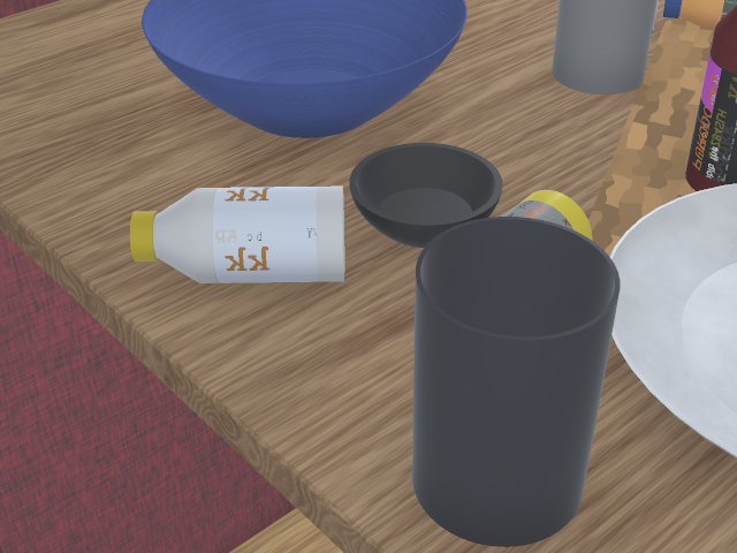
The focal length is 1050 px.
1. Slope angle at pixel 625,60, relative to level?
90°.
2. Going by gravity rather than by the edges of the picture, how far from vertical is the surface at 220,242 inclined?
27°.
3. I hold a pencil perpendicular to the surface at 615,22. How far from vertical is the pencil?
90°.
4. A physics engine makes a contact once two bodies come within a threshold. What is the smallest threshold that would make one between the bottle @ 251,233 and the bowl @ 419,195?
8 mm.
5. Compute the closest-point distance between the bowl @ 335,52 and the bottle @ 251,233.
80 mm.
